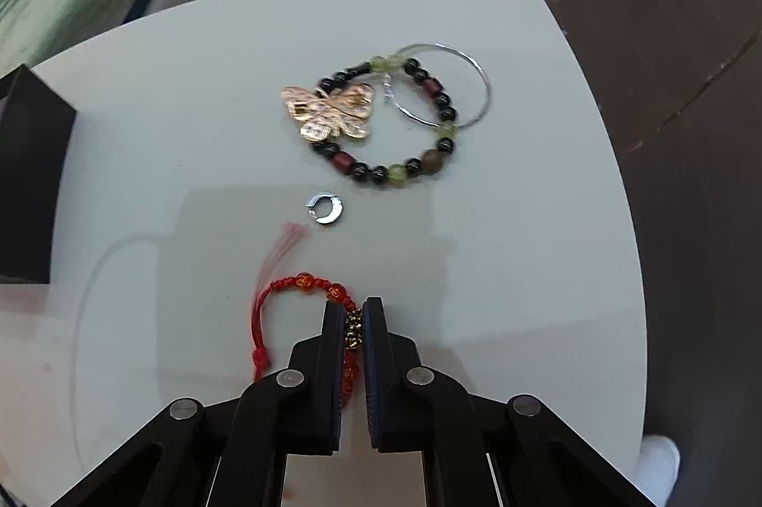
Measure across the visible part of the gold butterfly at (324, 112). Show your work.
Physical span ≈ 3.5 cm
Edges: (290, 114), (371, 111)
Apparent span = √((371 - 290)² + (114 - 111)²) = 81 px
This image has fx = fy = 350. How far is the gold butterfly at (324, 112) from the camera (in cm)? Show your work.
Distance = focal length × physical span / apparent span = 350 × 3.5 / 81 = 15.1 cm
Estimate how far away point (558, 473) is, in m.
0.04
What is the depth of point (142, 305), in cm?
13.3
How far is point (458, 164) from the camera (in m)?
0.14
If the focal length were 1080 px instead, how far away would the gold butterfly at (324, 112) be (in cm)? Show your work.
Distance = focal length × physical span / apparent span = 1080 × 3.5 / 81 = 46.7 cm
